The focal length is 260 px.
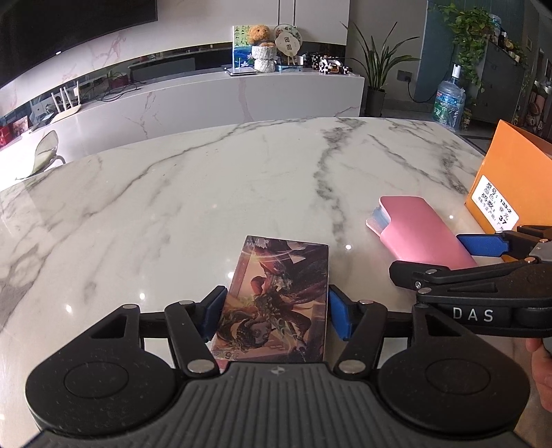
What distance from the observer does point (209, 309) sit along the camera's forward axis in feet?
0.362

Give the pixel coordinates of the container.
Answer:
(510, 165)

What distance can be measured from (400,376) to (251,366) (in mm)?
39

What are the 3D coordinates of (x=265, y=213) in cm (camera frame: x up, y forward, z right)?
(1.5, 22.7, -1.0)

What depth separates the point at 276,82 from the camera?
4.006 ft

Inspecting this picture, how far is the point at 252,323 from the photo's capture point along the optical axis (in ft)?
0.397

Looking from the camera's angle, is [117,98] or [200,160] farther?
[117,98]

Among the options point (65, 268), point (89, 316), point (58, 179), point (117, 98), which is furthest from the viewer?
point (117, 98)

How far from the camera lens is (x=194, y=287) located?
0.555 feet

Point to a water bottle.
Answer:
(448, 103)

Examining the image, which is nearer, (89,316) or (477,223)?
(89,316)

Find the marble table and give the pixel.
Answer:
(206,190)

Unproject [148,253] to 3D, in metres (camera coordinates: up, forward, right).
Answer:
(-0.019, 0.189, -0.103)

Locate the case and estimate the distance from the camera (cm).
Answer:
[420, 231], 18.1 cm

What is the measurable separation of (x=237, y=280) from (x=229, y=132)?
27.7 cm

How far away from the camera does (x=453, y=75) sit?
1.446 metres

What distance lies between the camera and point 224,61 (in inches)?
50.67

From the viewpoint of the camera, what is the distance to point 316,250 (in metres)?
0.158

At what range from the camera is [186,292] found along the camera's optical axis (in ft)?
0.543

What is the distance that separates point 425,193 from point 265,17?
4.933 ft

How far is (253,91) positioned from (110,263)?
1294 millimetres
